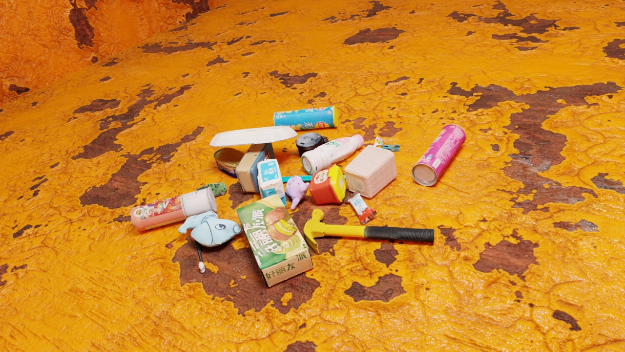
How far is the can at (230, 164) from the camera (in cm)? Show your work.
Edges: (213, 154), (239, 163)
True size parallel to the image plane: about 8.2 cm
Apparent size = sqrt((239 - 213)^2 + (163 - 154)^2) = 28 px
Focal length: about 450 px
Depth = focal length * true size / apparent size = 450 * 8.2 / 28 = 131.8 cm
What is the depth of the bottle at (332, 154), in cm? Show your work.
Edges: (303, 166), (362, 138)
True size parallel to the image plane: about 19.2 cm
Apparent size = sqrt((362 - 303)^2 + (166 - 138)^2) = 65 px
Depth = focal length * true size / apparent size = 450 * 19.2 / 65 = 132.9 cm
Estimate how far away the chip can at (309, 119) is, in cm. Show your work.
Edges: (273, 121), (337, 116)
True size parallel to the image plane: about 21.6 cm
Apparent size = sqrt((337 - 273)^2 + (121 - 116)^2) = 64 px
Depth = focal length * true size / apparent size = 450 * 21.6 / 64 = 151.9 cm
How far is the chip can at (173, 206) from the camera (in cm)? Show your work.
Edges: (130, 220), (215, 198)
True size parallel to the image plane: about 23.5 cm
Apparent size = sqrt((215 - 130)^2 + (220 - 198)^2) = 88 px
Depth = focal length * true size / apparent size = 450 * 23.5 / 88 = 120.2 cm
